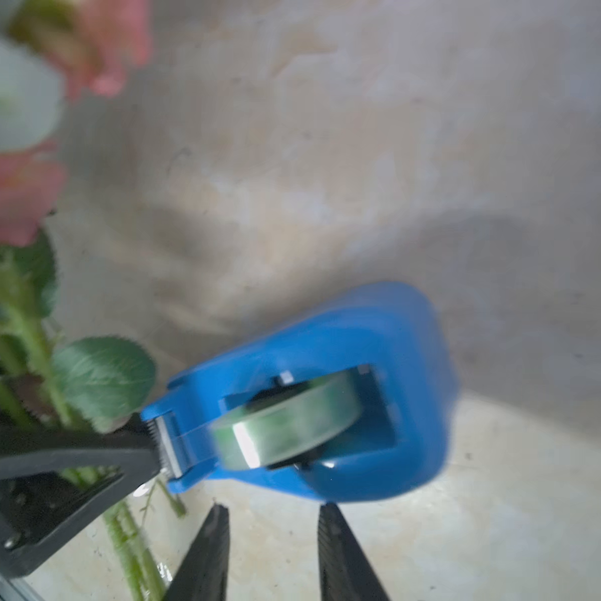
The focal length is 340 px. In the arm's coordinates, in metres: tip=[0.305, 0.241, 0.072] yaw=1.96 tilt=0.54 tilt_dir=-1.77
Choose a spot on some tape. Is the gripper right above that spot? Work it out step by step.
Tape: at (290, 426)
Spot straight below the gripper: (295, 478)
Gap right in the picture ≈ 0.002 m
Gap up in the picture ≈ 0.022 m
Picture right, in the arm's axes = (cos(yaw), sin(yaw)) = (cos(1.96), sin(1.96)) = (-0.379, 0.925)
Picture up, in the arm's axes = (-sin(yaw), cos(yaw)) = (-0.925, -0.379)
Move = gap right × picture right + gap up × picture up = 0.002 × (-0.379, 0.925) + 0.022 × (-0.925, -0.379) = (-0.021, -0.006) m
Goal = tip + move = (0.305, 0.241) + (-0.021, -0.006) = (0.284, 0.235) m
Length of the move = √((-0.021)² + (-0.006)²) = 0.022 m
Lined up (within 0.02 m)? 0.022 ≥ 0.02, so no
